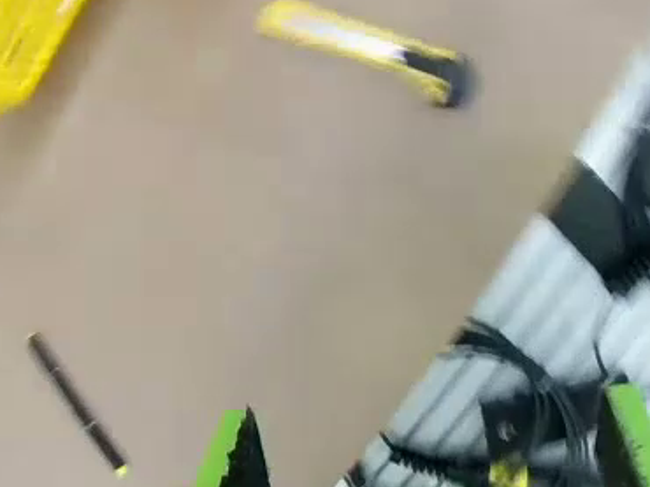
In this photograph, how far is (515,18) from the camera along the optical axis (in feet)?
1.308

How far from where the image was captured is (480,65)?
40.7cm

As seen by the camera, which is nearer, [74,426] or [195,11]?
[195,11]

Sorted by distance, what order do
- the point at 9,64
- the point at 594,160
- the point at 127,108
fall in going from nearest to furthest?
the point at 9,64 < the point at 127,108 < the point at 594,160

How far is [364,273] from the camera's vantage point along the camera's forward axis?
17.31 inches

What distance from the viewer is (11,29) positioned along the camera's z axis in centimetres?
32.6

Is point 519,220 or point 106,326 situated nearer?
point 519,220

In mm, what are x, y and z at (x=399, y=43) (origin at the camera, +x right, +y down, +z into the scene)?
(48, -133, 408)

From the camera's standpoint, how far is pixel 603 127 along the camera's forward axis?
543mm

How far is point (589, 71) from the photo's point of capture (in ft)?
1.313

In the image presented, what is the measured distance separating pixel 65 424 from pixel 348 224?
0.954ft

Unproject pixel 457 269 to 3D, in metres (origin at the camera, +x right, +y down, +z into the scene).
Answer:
(0.091, 0.019, 0.433)

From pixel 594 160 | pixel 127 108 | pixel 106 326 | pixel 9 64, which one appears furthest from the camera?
pixel 594 160

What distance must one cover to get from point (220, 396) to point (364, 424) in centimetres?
11.0

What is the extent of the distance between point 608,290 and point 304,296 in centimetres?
30.5

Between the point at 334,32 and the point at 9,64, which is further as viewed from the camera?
the point at 334,32

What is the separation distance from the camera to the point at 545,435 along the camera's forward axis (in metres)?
0.577

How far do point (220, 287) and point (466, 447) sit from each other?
1.044 feet

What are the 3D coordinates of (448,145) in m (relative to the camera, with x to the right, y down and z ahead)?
(0.083, -0.066, 0.418)

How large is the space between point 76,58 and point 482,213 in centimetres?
31.2

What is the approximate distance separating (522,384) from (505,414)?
0.035 m

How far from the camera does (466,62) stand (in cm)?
40.4

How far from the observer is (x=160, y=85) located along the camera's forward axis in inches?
16.88
